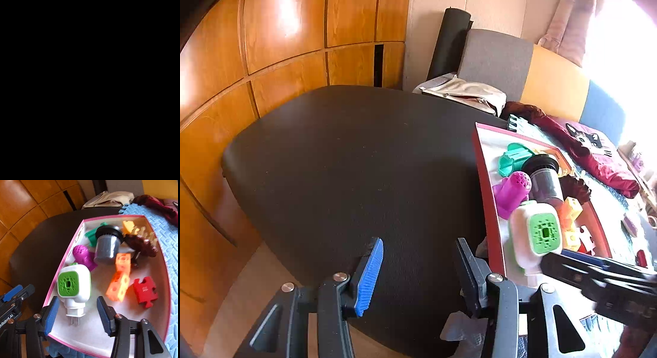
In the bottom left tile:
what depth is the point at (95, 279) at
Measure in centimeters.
About 16.5 cm
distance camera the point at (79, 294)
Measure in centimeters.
About 11.6 cm
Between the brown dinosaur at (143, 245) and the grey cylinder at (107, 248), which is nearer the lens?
The brown dinosaur
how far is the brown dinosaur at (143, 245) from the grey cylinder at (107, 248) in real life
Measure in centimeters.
About 5.8 cm
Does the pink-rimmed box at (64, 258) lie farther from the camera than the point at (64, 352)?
Yes
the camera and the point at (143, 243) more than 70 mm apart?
Yes
